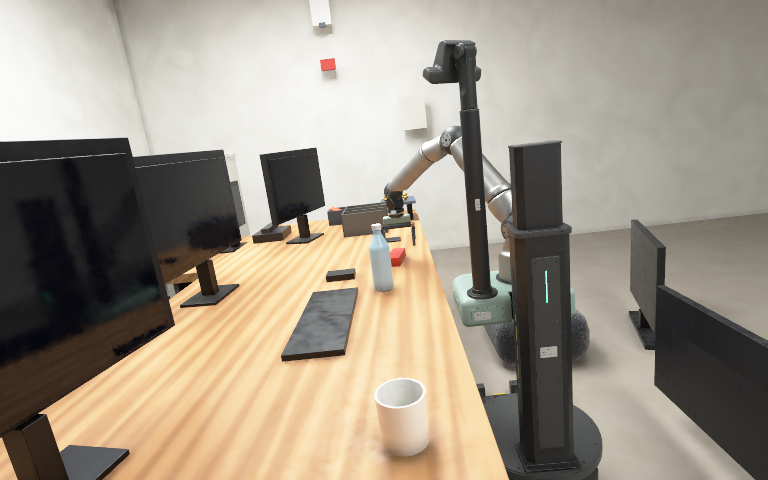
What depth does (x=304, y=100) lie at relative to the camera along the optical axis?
4339mm

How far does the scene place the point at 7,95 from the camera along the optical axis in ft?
9.45

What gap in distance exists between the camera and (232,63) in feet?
14.00

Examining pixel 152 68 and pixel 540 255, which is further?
pixel 152 68

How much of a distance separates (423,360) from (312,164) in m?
1.77

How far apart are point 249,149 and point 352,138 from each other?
42.69 inches

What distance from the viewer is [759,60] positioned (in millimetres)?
4184

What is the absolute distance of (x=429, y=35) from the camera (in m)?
4.18

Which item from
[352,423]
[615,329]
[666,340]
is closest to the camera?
[352,423]

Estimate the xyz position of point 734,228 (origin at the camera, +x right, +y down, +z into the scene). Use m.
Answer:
(3.395, -0.111, 4.139)

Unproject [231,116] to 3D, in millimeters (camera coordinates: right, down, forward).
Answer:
(-1565, -1268, 4387)

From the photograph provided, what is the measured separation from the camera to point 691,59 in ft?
13.75

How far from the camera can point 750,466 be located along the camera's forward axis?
1.27m

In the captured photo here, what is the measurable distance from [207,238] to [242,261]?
529mm

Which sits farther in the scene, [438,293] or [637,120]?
[637,120]

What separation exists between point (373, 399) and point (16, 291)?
2.081 feet

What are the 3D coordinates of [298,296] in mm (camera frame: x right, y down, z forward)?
(-305, 202, 1524)

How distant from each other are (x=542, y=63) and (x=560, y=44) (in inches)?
9.29

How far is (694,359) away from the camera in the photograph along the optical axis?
1.47 m

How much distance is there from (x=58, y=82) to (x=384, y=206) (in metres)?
2.87

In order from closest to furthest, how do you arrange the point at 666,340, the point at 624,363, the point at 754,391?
the point at 754,391, the point at 666,340, the point at 624,363

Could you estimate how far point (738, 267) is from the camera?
3194mm

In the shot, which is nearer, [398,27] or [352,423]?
[352,423]
